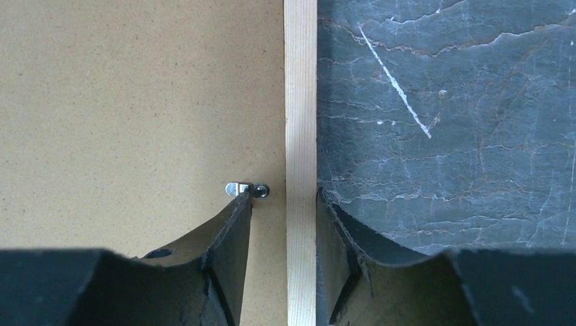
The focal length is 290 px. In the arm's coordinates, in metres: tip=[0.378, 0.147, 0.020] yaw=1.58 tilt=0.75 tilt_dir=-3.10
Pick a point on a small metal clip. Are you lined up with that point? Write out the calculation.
Small metal clip: at (259, 189)
Spot straight below the gripper: (283, 195)
Error right in the image ≈ -0.014 m
Error up in the image ≈ 0.001 m
Image right, in the arm's axes = (cos(yaw), sin(yaw)) = (cos(1.58), sin(1.58)) = (-0.009, 1.000)
Image up, in the arm's axes = (-sin(yaw), cos(yaw)) = (-1.000, -0.009)
Move = error right * image right + error up * image up = -0.014 * (-0.009, 1.000) + 0.001 * (-1.000, -0.009) = (-0.001, -0.014) m
Target = tip + move = (0.378, 0.147) + (-0.001, -0.014) = (0.377, 0.133) m
Length of the move = sqrt((-0.001)^2 + (-0.014)^2) = 0.014 m
Lined up (within 0.02 m)? 0.014 < 0.02, so yes
